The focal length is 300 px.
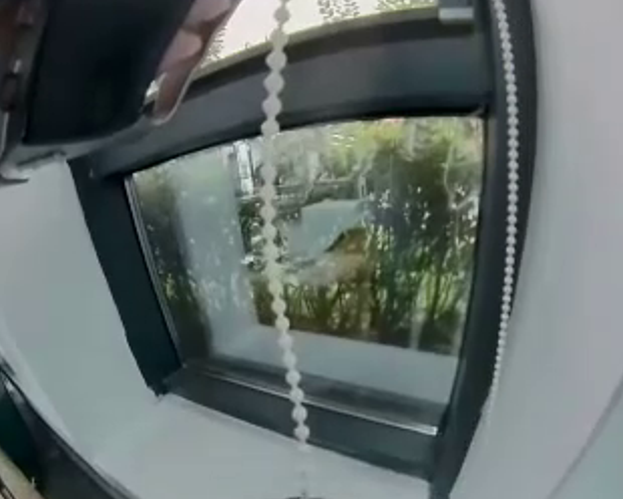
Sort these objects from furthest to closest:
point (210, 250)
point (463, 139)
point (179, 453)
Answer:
point (210, 250)
point (179, 453)
point (463, 139)

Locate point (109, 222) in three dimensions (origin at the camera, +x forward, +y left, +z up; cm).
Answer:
(63.7, 45.2, 8.5)

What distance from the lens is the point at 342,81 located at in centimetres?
34.8

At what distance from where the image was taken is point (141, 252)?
0.704 m

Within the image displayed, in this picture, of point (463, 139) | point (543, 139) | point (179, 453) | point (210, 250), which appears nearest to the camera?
point (543, 139)

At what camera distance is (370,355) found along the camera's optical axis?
0.615 meters

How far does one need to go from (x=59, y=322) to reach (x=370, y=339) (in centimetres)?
66.9

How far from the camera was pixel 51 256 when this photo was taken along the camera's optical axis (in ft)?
1.727

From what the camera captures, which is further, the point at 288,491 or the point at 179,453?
the point at 179,453

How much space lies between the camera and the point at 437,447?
1.473 ft

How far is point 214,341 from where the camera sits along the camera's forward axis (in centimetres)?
84.9

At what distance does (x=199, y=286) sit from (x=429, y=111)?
2.197 ft

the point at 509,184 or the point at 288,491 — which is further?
the point at 288,491

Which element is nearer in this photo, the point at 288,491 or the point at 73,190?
the point at 288,491

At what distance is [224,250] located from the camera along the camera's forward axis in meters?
0.715

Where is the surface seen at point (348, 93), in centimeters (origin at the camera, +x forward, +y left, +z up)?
(35.1, -4.1, 17.9)

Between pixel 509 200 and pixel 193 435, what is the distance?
0.743 meters

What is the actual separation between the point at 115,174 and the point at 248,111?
0.367m

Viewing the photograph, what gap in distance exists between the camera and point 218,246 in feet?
2.357

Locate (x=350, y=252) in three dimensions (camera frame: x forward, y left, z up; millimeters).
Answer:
(577, -73, -4)

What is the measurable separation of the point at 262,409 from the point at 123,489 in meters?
0.394

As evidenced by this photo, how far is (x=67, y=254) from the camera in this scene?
21.88 inches

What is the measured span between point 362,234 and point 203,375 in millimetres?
555
